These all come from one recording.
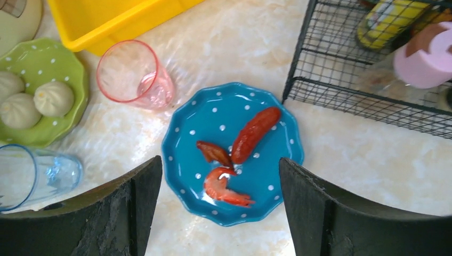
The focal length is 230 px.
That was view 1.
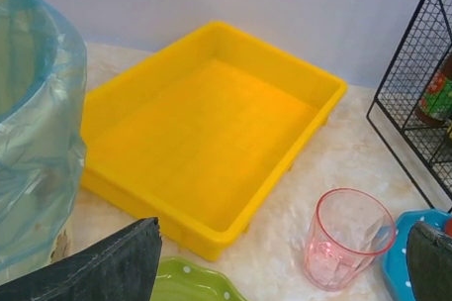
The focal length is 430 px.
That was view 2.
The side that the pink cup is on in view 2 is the right.
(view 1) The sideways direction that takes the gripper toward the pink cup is left.
